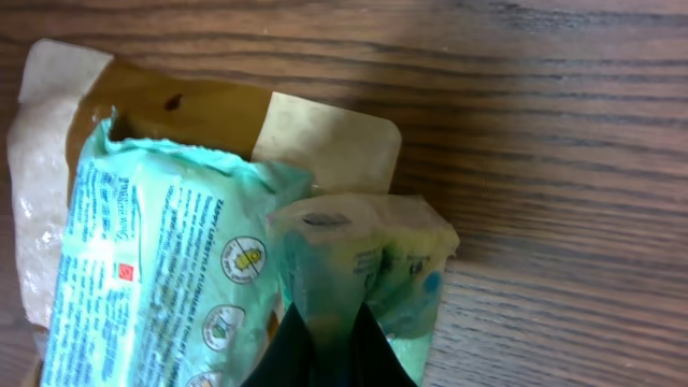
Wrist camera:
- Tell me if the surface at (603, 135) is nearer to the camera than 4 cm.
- no
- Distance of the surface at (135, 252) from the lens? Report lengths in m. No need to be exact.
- Close to 0.10 m.
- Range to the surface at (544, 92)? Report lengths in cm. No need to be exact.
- About 9 cm.
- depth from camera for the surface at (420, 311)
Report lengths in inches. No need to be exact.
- Depth: 3 in.
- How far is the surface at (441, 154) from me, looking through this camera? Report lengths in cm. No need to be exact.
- 10 cm.
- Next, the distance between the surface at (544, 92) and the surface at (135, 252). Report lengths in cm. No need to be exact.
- approx 12 cm
